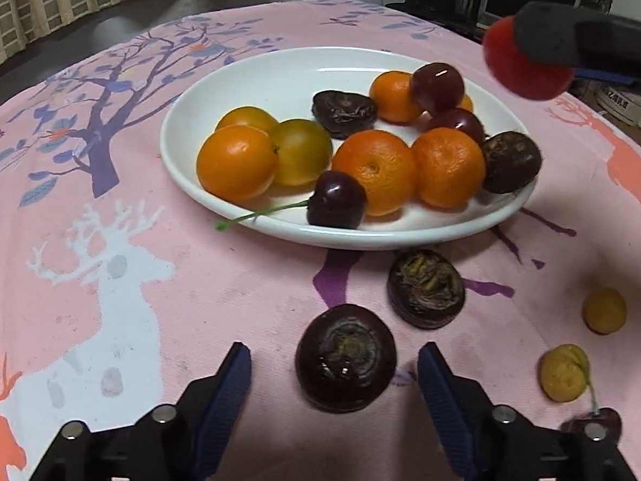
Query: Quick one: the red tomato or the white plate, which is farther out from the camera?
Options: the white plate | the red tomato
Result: the white plate
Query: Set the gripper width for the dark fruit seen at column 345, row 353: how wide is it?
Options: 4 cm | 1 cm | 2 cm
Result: 4 cm
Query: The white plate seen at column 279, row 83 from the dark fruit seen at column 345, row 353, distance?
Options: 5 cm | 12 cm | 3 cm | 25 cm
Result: 25 cm
